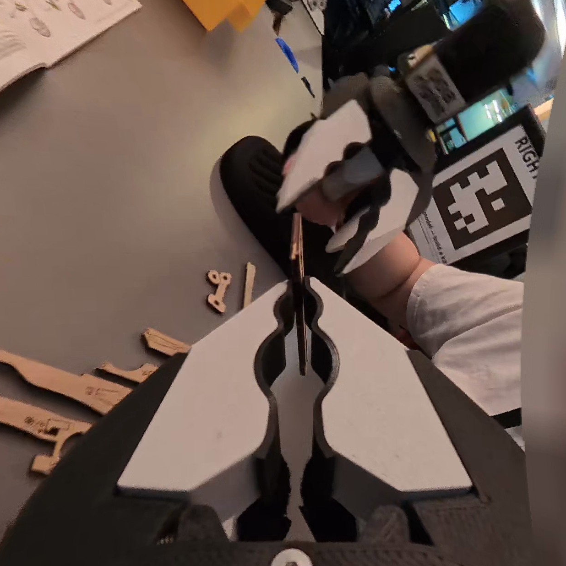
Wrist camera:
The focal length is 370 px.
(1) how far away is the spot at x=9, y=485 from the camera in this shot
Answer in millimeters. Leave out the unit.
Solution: 128
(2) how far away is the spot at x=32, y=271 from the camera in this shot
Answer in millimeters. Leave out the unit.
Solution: 168
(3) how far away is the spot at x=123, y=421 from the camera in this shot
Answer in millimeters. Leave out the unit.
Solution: 77
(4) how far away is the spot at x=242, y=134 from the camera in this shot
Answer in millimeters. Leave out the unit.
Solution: 395
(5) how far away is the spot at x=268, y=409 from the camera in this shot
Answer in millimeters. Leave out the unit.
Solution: 77
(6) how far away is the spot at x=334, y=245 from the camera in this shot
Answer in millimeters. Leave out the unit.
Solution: 251
